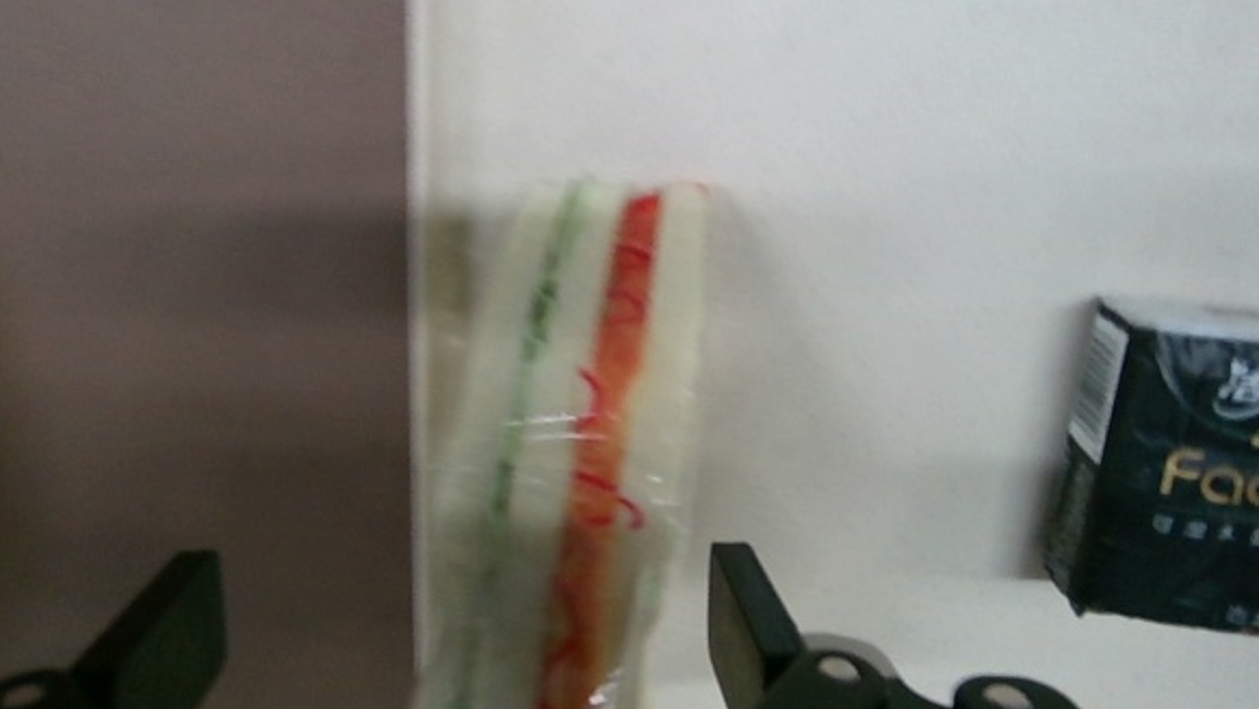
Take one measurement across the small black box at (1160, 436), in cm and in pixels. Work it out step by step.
Physical size: about 7.5 cm
Edges: (1151, 618), (1167, 301)
Apparent size = sqrt((1167 - 1151)^2 + (618 - 301)^2) = 317 px
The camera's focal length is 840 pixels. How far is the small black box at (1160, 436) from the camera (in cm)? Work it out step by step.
Distance from the camera = focal length * physical size / apparent size = 840 * 7.5 / 317 = 19.9 cm
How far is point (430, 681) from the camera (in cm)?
16.9
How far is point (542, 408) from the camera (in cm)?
17.0
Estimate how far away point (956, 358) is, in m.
0.22
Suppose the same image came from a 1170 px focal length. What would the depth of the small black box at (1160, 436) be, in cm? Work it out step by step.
Distance from the camera = focal length * physical size / apparent size = 1170 * 7.5 / 317 = 27.7 cm
